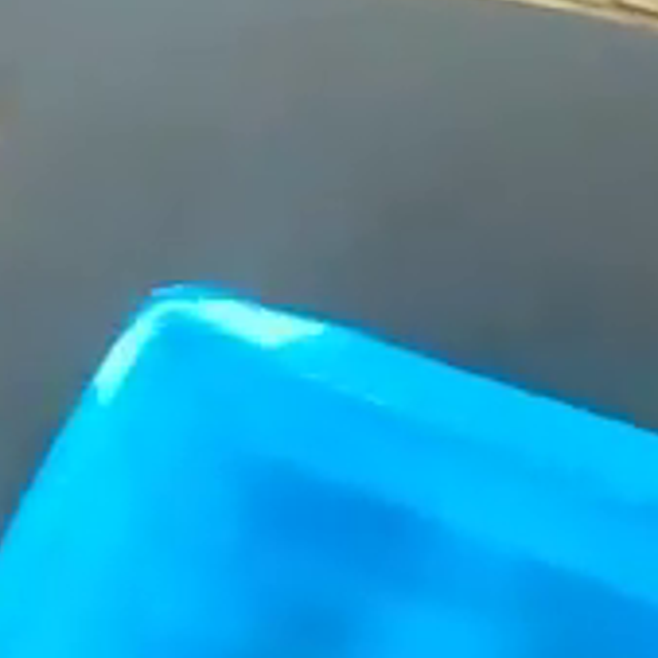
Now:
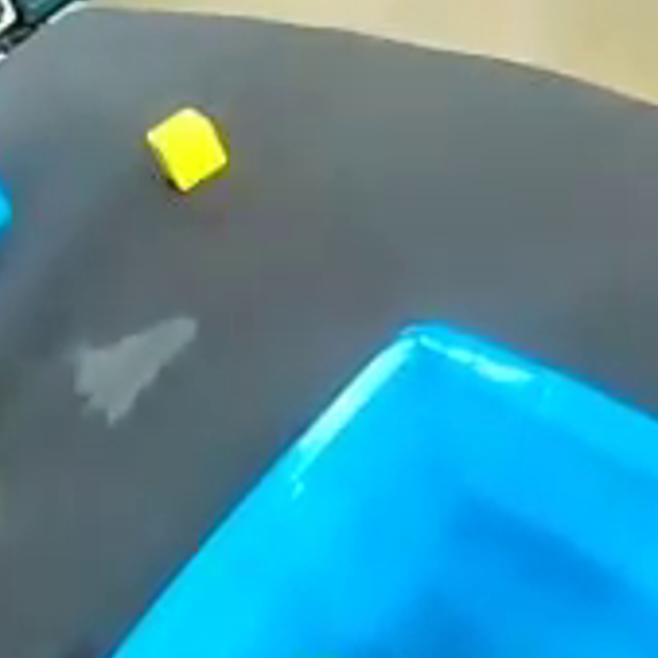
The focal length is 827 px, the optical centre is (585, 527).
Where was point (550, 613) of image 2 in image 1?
[368, 575]
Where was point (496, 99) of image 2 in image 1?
[251, 6]
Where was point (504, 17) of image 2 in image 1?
out of view
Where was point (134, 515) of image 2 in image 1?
out of view
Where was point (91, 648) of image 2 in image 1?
out of view
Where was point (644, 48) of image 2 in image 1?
out of view
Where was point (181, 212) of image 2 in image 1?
out of view
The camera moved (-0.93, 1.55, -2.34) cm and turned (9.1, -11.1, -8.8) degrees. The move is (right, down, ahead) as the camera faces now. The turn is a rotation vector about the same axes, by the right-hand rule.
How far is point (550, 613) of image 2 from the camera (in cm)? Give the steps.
Match in image 1: (368, 575)
Lens distortion: small
Corrected for the turn = (368, 575) rotated by (-9.1, 11.1, 8.8) degrees = (515, 684)
Parallax in y = 684 - 613 = 71 px
Pixels from centre = 684 - 527 = 157 px
Depth = (focal length · move down - pixels from centre · move ahead) / parallax = (827 · 1.55 - 157 · (-2.34)) / 71 = (1281.85 - (-367.38)) / 71 = 1649.23 / 71 = 23.2 cm
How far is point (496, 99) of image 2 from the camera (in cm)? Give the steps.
Match in image 1: (251, 6)
Lens distortion: too large to triangulate
Depth ≈ 37.9 cm
